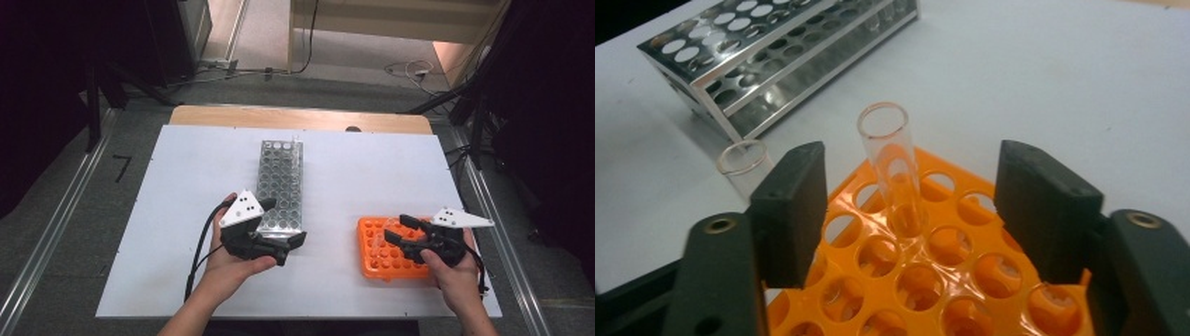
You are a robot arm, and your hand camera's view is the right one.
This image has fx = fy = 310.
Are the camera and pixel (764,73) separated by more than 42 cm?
no
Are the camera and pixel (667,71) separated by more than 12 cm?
yes
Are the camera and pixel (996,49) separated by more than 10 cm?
yes
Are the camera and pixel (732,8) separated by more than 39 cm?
no
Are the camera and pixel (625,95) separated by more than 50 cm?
no
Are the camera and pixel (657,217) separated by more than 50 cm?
no
